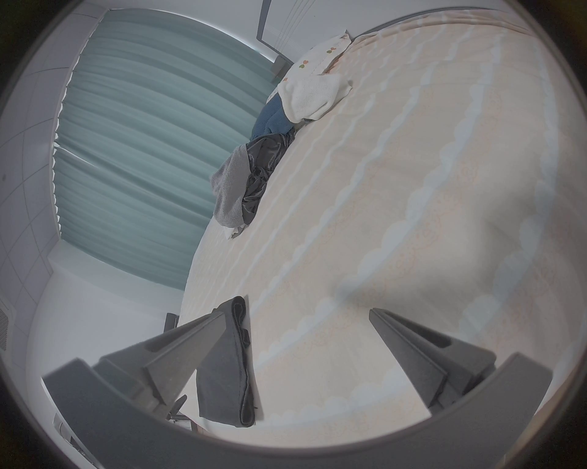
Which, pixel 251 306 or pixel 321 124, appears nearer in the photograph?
pixel 251 306

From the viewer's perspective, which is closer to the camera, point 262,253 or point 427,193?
point 427,193

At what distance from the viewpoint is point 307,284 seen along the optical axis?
0.162 meters

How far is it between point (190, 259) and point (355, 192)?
2430 mm

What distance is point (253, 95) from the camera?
1.097m

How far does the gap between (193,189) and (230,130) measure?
0.703 metres

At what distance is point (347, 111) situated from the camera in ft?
0.732

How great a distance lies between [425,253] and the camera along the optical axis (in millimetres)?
85

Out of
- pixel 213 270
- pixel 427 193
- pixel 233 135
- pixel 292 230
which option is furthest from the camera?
pixel 233 135

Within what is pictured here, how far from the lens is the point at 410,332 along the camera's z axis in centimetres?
5.4

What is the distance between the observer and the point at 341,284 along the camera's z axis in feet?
0.428

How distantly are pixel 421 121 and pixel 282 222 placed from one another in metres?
0.224

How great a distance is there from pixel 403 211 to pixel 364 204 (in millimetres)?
39

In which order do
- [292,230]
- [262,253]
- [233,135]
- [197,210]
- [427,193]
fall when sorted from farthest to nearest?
[197,210], [233,135], [262,253], [292,230], [427,193]

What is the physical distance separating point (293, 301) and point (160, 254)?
2.494 m

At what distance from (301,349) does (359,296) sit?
79mm

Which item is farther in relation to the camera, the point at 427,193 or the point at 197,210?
the point at 197,210

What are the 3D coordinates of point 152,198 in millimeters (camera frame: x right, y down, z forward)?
(-1554, -398, 1366)

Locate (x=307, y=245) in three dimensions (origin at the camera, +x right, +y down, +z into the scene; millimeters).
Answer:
(17, 12, 186)

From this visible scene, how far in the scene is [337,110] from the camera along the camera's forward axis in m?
0.252

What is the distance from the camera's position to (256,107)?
3.850 feet

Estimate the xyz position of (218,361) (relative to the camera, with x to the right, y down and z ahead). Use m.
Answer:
(-0.120, 0.203, 0.197)

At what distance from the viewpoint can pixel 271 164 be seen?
391 mm
